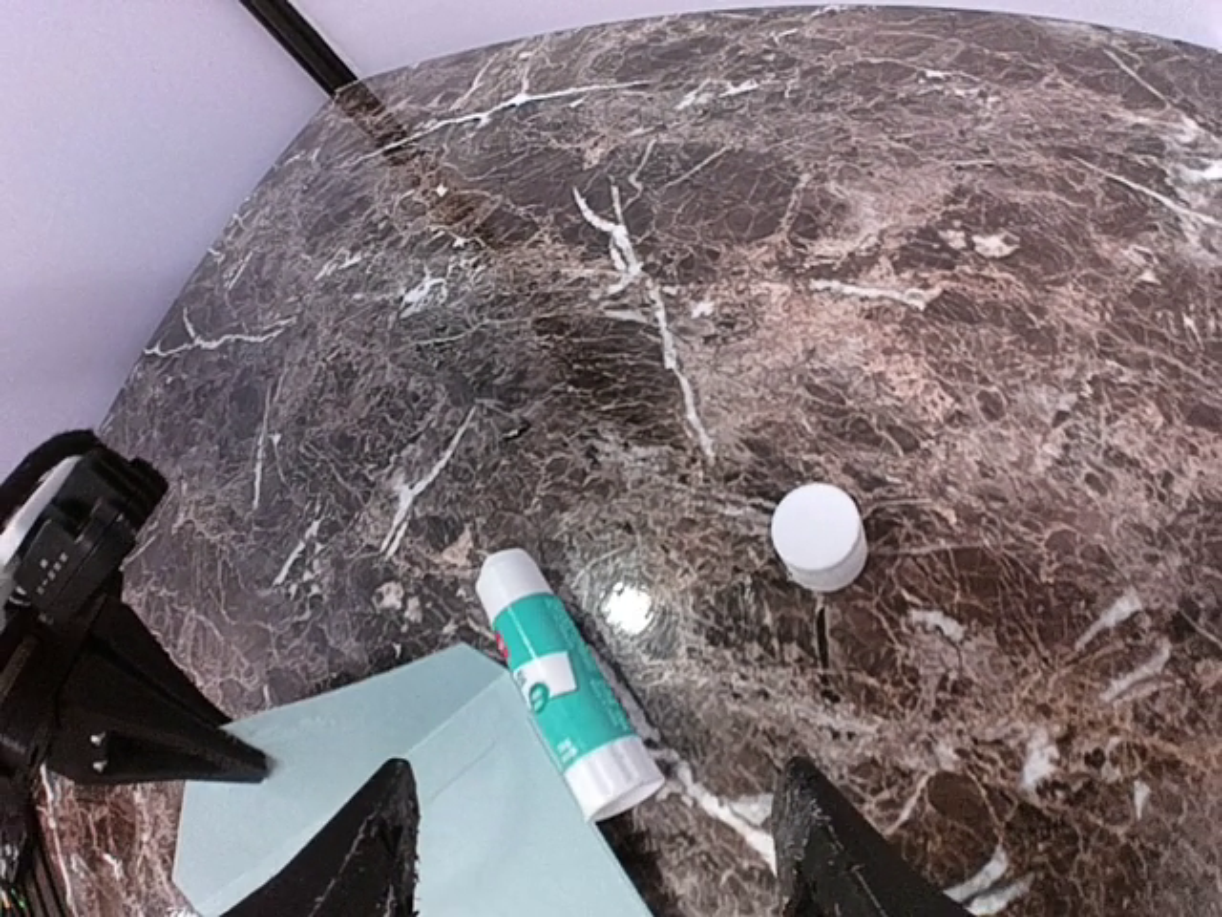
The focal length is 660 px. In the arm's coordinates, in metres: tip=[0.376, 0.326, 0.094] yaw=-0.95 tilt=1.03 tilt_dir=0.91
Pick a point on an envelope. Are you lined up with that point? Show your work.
Envelope: pixel (510, 849)
Going straight down, the gripper lands at: (726, 790)
Error right in the image ≈ -0.068 m
Error up in the image ≈ -0.018 m
Image right, in the arm's axes = (cos(yaw), sin(yaw)) = (cos(-0.95), sin(-0.95)) = (0.582, -0.813)
Image up, in the arm's axes = (-sin(yaw), cos(yaw)) = (0.813, 0.582)
Move = error right × image right + error up × image up = -0.068 × (0.582, -0.813) + (-0.018) × (0.813, 0.582) = (-0.054, 0.045) m
Goal = tip + move = (0.376, 0.326) + (-0.054, 0.045) = (0.322, 0.371) m
Distance to move = √((-0.054)² + 0.045²) = 0.070 m
Lined up (within 0.02 m)? 0.070 ≥ 0.02, so no
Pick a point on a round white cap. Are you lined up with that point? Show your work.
Round white cap: pixel (816, 520)
Going straight down, the gripper lands at: (726, 790)
Error right in the image ≈ 0.034 m
Error up in the image ≈ 0.064 m
Image right, in the arm's axes = (cos(yaw), sin(yaw)) = (cos(-0.95), sin(-0.95)) = (0.582, -0.813)
Image up, in the arm's axes = (-sin(yaw), cos(yaw)) = (0.813, 0.582)
Move = error right × image right + error up × image up = 0.034 × (0.582, -0.813) + 0.064 × (0.813, 0.582) = (0.072, 0.010) m
Goal = tip + move = (0.376, 0.326) + (0.072, 0.010) = (0.448, 0.336) m
Distance to move = √(0.072² + 0.010²) = 0.073 m
Lined up (within 0.02 m)? 0.073 ≥ 0.02, so no
